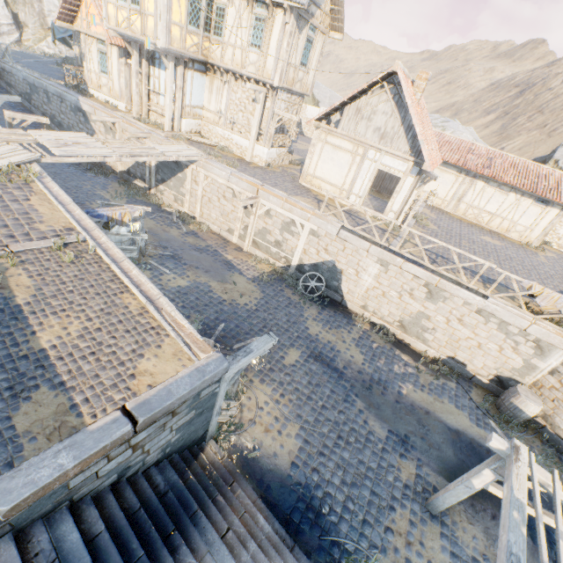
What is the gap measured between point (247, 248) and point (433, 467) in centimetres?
1149

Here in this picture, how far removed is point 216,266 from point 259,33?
11.4m

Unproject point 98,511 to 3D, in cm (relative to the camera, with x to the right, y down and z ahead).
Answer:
(-269, 337, 412)

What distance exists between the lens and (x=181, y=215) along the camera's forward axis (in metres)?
15.5

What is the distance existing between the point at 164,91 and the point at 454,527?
22.4m

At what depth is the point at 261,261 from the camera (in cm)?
1420

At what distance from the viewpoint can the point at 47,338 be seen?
4520mm

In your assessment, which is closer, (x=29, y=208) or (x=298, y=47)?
(x=29, y=208)

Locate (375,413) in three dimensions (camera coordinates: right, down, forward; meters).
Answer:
(2.99, 4.20, 8.99)

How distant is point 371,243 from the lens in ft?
38.0

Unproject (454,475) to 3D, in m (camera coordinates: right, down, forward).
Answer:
(4.94, 5.54, 8.05)

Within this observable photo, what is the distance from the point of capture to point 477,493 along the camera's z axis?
25.6 feet

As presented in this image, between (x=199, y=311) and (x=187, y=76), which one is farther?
(x=187, y=76)

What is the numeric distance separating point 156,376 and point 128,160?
10.4 metres

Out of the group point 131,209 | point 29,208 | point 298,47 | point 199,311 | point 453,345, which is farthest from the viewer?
point 298,47

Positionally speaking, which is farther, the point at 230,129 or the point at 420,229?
the point at 230,129

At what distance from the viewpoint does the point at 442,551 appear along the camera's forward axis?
21.3 ft

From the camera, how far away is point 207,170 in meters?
14.2

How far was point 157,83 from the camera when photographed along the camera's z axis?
54.0 ft

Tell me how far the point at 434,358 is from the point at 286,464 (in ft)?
26.4

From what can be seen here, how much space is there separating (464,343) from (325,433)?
23.2 feet

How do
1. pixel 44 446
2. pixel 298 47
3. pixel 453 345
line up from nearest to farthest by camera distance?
pixel 44 446, pixel 453 345, pixel 298 47

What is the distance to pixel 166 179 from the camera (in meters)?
16.1
